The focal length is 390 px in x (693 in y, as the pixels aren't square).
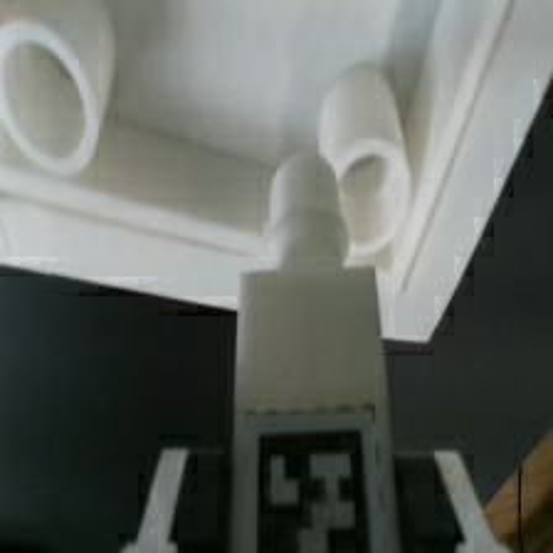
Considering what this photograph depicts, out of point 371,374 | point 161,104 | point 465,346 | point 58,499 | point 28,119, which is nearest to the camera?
point 371,374

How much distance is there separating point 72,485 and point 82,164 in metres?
0.222

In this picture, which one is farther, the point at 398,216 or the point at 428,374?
the point at 428,374

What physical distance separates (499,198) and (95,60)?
178 mm

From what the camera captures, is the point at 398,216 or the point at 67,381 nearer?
the point at 398,216

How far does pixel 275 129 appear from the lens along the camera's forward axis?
0.166 meters

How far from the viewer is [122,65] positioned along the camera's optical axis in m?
0.153

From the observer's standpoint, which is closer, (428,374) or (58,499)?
(428,374)

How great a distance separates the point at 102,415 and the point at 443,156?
23.0cm

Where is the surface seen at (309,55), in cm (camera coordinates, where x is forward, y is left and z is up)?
(15.2, -1.1, 4.8)

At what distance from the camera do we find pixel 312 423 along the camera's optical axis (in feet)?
0.238

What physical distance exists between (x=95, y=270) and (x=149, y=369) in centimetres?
8.3

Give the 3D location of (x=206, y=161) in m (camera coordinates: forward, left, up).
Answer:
(0.168, 0.032, 0.027)

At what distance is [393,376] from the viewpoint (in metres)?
0.249

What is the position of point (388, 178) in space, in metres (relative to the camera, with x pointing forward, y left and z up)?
(0.155, -0.043, 0.021)

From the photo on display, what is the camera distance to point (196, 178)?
163 millimetres

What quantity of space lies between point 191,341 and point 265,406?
164mm

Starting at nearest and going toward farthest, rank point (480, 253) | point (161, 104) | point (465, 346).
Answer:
point (161, 104)
point (480, 253)
point (465, 346)

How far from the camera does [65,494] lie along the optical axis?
315 millimetres

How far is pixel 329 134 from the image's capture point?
15.3 centimetres

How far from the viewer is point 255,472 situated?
0.233ft

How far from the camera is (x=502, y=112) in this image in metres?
0.131

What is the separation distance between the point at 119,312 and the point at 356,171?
0.136 meters
